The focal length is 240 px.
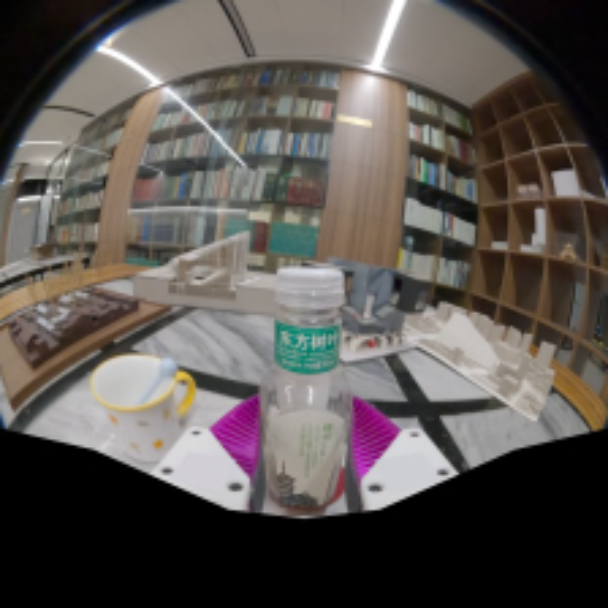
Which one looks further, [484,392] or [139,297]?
[139,297]

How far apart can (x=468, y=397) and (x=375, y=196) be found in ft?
6.618

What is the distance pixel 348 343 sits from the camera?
1.870 ft

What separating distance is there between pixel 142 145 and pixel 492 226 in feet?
14.112

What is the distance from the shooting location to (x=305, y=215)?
2092 mm

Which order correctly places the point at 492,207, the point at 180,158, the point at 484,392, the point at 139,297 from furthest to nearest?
the point at 180,158 → the point at 492,207 → the point at 139,297 → the point at 484,392

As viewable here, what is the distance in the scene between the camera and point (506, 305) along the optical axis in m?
1.512

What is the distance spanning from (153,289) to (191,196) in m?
1.867

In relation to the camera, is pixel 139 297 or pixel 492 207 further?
pixel 492 207

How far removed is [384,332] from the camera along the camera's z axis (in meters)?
0.628

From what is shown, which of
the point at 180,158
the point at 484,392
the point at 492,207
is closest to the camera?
the point at 484,392

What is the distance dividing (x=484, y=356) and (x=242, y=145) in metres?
2.485

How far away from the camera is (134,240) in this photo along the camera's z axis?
221.4cm

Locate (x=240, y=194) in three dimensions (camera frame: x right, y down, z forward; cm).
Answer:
(-61.4, -104.7, 205.0)

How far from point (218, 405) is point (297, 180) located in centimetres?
213.0

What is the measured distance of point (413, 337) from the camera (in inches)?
26.80

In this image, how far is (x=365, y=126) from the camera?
71.30 inches

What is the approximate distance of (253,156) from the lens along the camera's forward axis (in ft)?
6.381

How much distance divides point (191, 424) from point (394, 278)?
565mm

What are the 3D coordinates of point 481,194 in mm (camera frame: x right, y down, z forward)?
(1963, -1208, 1833)

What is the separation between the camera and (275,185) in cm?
202.1

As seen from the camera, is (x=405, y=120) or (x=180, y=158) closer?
(x=405, y=120)

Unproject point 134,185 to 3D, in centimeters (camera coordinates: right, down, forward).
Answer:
(-206.9, -142.9, 203.5)
